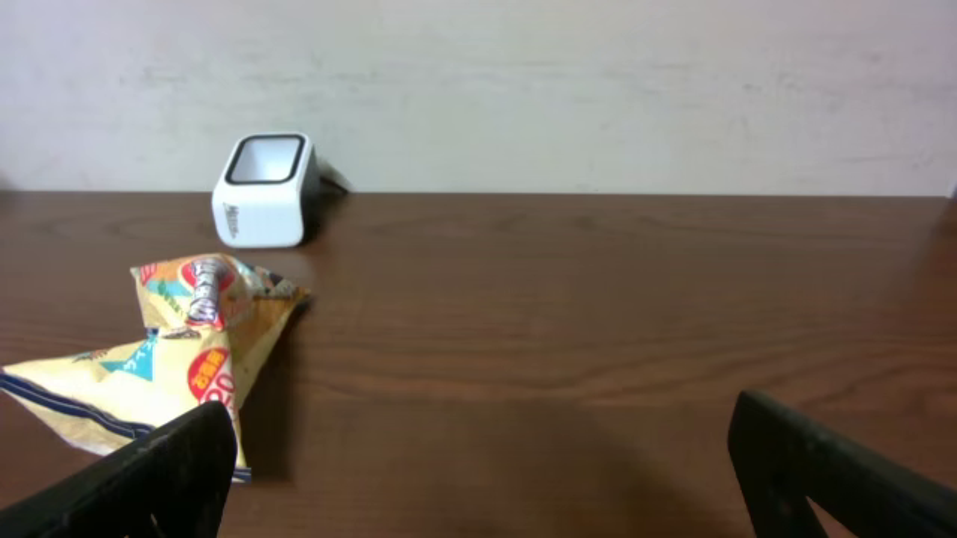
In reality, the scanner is 3.4 in wide.
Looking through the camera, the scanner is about 18.7 in away.
